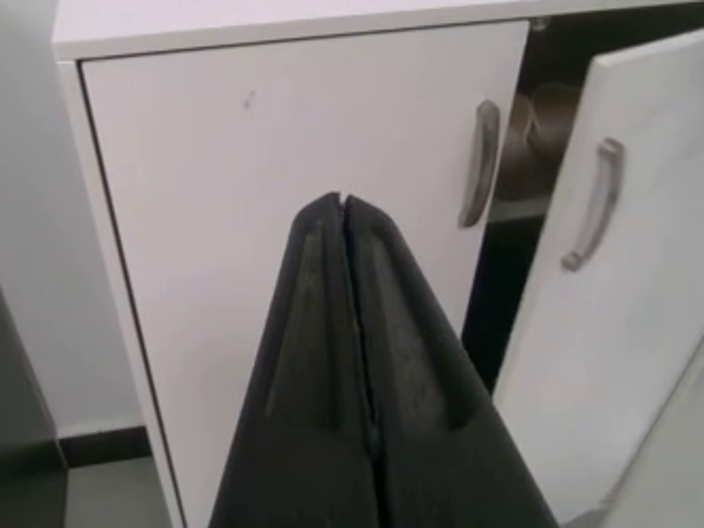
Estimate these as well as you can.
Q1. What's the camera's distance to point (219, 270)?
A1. 0.441 metres.

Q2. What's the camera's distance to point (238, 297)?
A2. 0.463 metres.

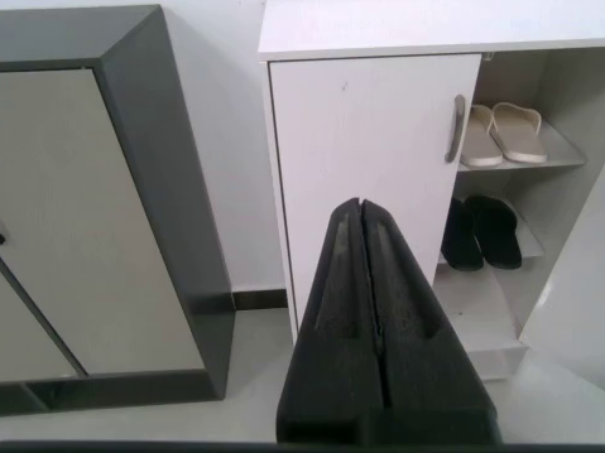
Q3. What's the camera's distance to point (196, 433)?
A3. 0.917 metres.

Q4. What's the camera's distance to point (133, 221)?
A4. 0.599 metres.

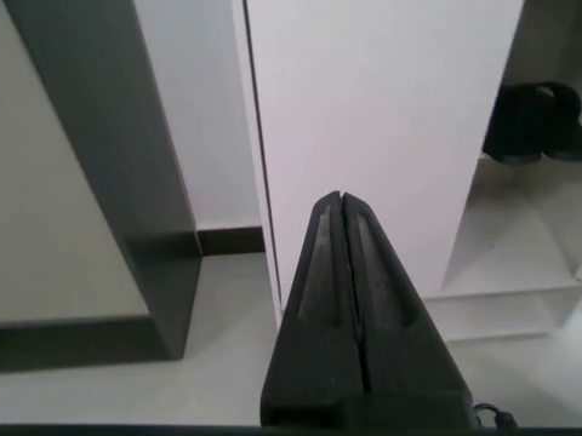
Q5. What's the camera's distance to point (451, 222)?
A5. 0.509 metres.

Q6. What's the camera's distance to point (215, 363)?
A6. 0.702 metres.

